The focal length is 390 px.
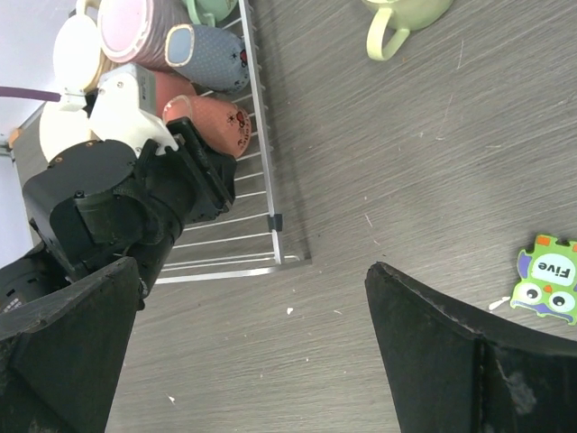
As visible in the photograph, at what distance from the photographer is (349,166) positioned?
0.45 meters

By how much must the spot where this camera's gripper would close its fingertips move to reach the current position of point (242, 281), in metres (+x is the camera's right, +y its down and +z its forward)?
(-0.049, 0.070, 0.382)

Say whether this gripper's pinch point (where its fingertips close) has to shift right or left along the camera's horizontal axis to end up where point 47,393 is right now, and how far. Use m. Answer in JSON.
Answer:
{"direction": "left", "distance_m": 0.038}

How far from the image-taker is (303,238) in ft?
1.58

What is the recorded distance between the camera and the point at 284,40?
0.49 metres

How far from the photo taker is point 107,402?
11.4 cm

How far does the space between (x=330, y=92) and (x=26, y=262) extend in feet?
1.16

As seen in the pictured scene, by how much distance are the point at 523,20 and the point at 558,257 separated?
212 mm

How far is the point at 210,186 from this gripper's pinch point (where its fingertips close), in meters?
0.22

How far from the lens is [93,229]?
23.5 centimetres

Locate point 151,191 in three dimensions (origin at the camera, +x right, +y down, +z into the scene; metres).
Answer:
(-0.106, -0.019, 0.294)

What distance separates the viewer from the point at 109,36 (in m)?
0.46

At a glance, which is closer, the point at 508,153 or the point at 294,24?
the point at 508,153

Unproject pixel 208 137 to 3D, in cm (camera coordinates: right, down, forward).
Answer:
(-8.4, -8.3, 40.7)

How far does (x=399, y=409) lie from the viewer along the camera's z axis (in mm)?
118

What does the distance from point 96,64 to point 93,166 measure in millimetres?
323

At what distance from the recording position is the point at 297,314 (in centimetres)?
49.0

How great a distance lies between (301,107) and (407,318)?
39.9cm

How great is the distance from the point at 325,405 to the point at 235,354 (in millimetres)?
141

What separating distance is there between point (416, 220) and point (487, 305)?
10.4 cm

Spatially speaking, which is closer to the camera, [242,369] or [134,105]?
[134,105]

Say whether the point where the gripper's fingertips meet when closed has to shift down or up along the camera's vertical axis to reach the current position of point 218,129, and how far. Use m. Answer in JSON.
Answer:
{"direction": "up", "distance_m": 0.112}

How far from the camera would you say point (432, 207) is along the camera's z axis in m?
0.41

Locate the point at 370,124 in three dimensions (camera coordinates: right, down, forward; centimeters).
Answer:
(8.9, -10.1, 43.6)

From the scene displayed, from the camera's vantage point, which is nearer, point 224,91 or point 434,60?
point 434,60

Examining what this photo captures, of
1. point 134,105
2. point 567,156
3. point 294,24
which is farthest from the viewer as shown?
point 294,24

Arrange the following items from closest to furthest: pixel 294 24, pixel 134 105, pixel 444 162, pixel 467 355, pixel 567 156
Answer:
1. pixel 467 355
2. pixel 134 105
3. pixel 567 156
4. pixel 444 162
5. pixel 294 24
